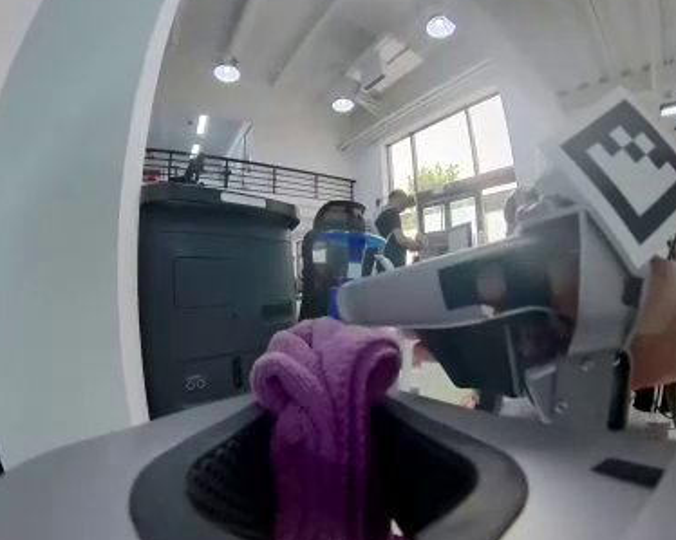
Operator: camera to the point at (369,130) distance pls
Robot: 5.62 m
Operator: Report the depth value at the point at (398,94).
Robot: 4.90 m
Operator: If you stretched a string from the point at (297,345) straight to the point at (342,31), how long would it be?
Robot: 5.66 m
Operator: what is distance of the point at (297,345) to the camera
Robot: 0.10 m
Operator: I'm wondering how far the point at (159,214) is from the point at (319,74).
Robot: 5.83 m
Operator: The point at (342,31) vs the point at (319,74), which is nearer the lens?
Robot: The point at (342,31)
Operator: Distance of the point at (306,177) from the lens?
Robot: 5.84 m
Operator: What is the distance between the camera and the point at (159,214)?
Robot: 0.55 m
